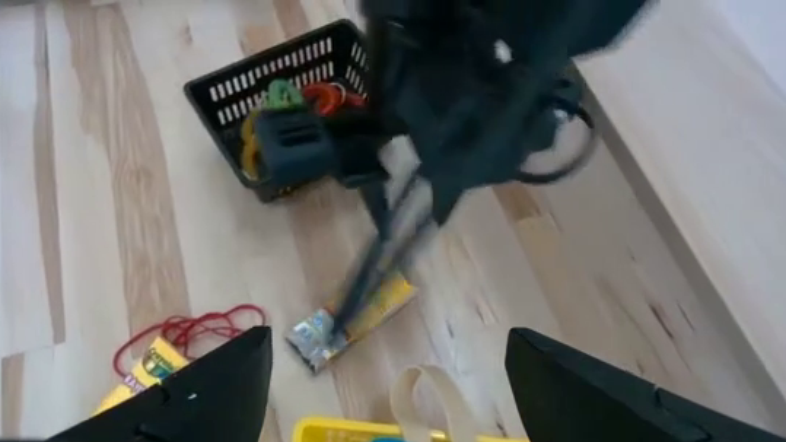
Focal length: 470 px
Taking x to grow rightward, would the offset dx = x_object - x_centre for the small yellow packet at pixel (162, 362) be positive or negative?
Negative.
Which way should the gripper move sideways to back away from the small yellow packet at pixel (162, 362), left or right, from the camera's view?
Right.
